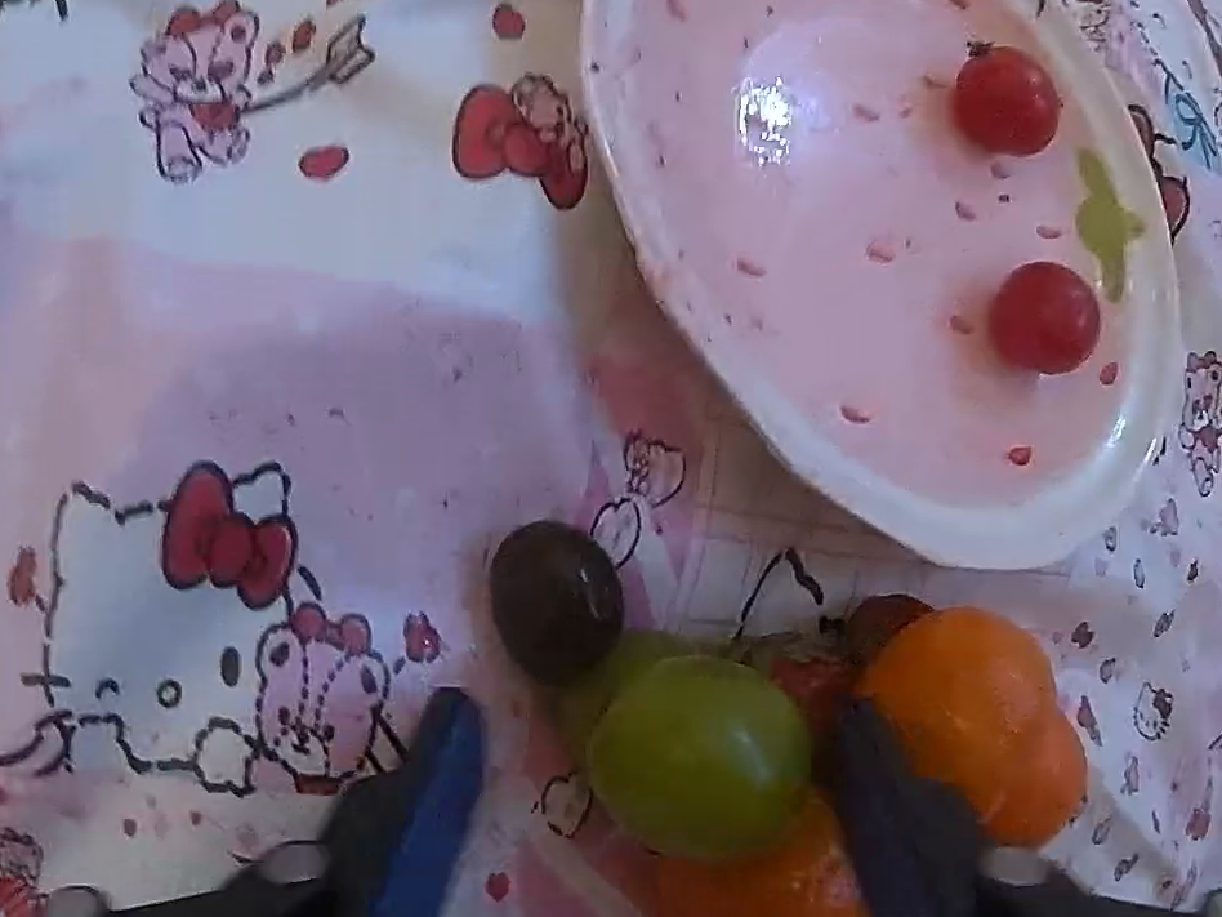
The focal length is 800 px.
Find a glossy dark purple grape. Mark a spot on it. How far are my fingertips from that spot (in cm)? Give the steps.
Where the fingertips would meet: pixel (649, 715), depth ~ 13.1 cm
Glossy dark purple grape: pixel (556, 597), depth ~ 13.0 cm
Ahead = object depth - fingertip depth = 13.0 - 13.1 = -0.1 cm
Right of the fingertips ~ -1.5 cm
Down from the fingertips ~ -2.0 cm
Straight-line distance = sqrt(ahead**2 + right**2 + down**2) = sqrt((-0.1)**2 + (-1.5)**2 + (-2.0)**2) = 2.5 cm
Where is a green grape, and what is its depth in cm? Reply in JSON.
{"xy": [699, 755], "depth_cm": 10.2}
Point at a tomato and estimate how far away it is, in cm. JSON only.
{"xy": [1043, 312], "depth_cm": 18.1}
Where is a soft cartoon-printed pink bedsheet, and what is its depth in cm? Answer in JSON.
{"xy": [126, 266], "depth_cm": 9.9}
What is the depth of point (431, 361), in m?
0.122
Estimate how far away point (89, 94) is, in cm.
9.9
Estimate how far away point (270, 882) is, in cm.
7.3
